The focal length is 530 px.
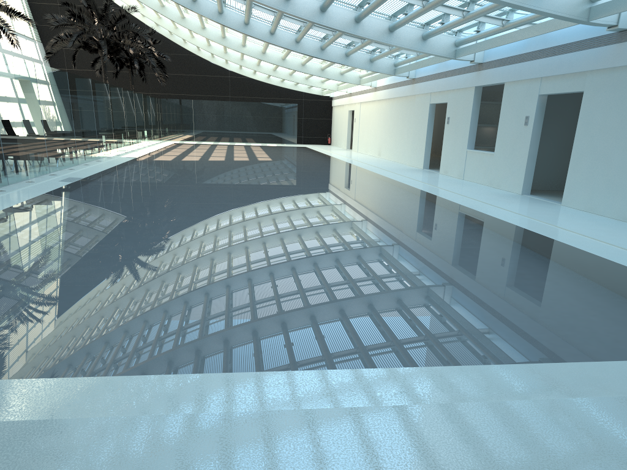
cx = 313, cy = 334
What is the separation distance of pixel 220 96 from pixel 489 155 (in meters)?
27.3

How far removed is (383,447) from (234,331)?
73.7 inches

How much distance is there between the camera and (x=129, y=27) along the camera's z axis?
81.8 feet

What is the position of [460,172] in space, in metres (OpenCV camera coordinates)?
(4.59, -5.08, 16.71)

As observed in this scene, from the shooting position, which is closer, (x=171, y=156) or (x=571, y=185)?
(x=571, y=185)

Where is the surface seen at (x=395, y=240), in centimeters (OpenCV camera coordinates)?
(117, -135, 767)

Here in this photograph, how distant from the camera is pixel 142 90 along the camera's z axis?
118 feet

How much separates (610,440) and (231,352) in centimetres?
238

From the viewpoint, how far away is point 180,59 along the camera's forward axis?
35.7 meters

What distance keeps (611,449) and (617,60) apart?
985cm

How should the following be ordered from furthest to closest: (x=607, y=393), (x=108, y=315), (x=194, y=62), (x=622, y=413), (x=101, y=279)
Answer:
(x=194, y=62)
(x=101, y=279)
(x=108, y=315)
(x=607, y=393)
(x=622, y=413)

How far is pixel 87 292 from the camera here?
194 inches

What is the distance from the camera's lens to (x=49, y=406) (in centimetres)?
296

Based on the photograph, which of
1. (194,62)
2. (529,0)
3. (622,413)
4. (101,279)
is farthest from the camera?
(194,62)

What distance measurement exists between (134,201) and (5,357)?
7.47m

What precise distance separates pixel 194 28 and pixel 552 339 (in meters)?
25.5

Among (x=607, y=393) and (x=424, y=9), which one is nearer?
(x=607, y=393)

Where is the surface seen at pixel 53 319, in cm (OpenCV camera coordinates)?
(-208, -12, 427)

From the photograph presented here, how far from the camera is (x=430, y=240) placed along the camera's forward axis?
775 cm

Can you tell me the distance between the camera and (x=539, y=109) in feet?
40.9

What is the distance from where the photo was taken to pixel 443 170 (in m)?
18.0

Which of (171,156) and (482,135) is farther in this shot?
(171,156)

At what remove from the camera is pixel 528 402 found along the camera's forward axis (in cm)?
313
